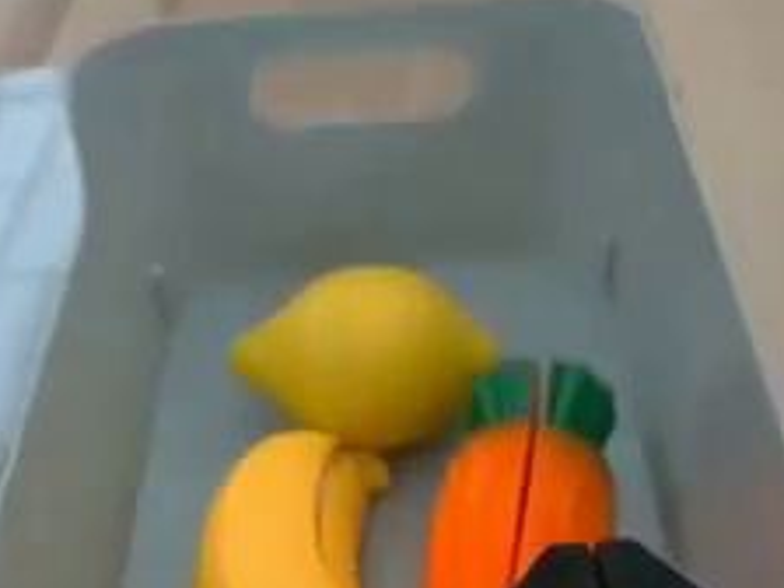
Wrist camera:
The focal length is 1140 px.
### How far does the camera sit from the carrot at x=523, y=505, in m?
0.208 meters

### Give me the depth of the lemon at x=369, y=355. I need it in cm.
23.5 centimeters

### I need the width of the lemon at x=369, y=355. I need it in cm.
4.1 centimeters

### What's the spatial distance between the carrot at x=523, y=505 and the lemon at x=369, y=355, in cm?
5.0 centimeters

